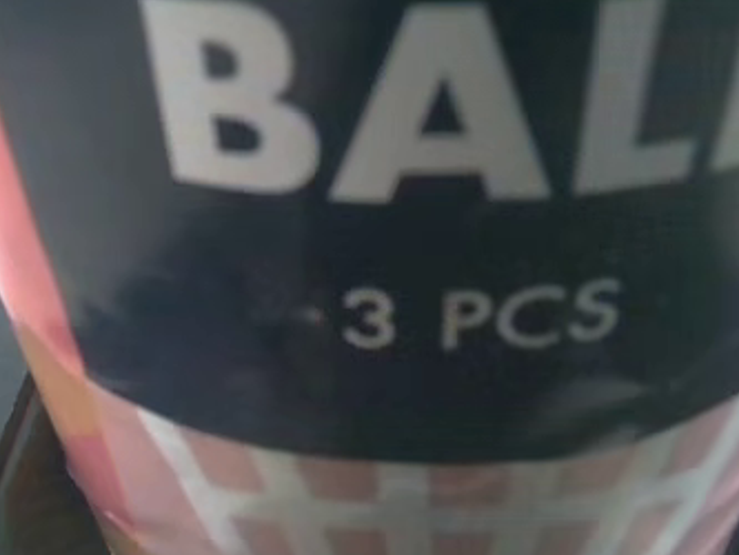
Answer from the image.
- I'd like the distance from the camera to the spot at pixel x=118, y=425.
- Approximately 55 mm.
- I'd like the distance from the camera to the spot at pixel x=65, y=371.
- Approximately 55 mm.
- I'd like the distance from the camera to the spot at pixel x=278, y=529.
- Approximately 56 mm.
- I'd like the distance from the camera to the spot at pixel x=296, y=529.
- Approximately 56 mm.
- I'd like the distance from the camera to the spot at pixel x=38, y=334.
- Approximately 54 mm.
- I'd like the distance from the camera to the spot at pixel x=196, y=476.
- Approximately 55 mm.
